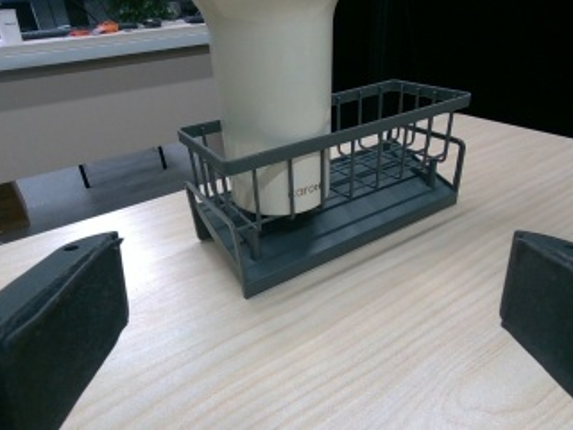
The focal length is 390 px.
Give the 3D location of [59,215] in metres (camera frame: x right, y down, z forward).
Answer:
(-1.078, 0.004, 1.831)

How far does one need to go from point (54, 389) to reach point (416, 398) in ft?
0.632

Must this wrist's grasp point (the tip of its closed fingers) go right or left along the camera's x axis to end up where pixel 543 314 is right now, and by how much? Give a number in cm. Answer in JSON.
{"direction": "right", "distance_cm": 4.3}

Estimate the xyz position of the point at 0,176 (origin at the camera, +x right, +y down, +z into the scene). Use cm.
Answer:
(-100.0, -13.5, 134.1)

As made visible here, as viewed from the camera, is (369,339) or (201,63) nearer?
(369,339)

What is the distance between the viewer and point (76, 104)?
4.421 feet

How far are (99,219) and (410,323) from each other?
0.322m

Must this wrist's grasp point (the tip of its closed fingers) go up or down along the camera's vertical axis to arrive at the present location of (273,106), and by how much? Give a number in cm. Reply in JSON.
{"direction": "up", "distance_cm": 7.6}

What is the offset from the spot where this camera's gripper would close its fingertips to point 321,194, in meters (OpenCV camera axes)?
(0.018, -0.023, 0.178)

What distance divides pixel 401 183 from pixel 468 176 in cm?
11.1

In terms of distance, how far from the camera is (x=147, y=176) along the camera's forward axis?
7.168 feet

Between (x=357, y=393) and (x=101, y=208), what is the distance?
190.2 cm

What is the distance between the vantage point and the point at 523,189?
1.330 ft

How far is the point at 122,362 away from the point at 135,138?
55.31 inches

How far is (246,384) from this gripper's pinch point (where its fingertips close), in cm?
14.5

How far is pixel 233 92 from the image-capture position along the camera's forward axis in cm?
24.7

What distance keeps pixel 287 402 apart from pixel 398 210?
0.203 meters

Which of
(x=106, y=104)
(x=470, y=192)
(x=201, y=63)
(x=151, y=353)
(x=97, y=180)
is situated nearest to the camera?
(x=151, y=353)

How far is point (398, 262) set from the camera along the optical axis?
31.2cm

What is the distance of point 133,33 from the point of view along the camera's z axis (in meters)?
1.362

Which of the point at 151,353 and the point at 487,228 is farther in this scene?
the point at 487,228

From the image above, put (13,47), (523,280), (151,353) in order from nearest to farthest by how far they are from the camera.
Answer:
(523,280), (151,353), (13,47)

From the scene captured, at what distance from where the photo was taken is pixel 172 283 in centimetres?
30.6

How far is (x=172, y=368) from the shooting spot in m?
0.235

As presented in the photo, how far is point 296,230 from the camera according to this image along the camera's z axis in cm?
32.2

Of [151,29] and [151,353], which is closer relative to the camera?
[151,353]

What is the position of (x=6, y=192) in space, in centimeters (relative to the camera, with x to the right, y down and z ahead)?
(-122.8, -9.8, 167.8)
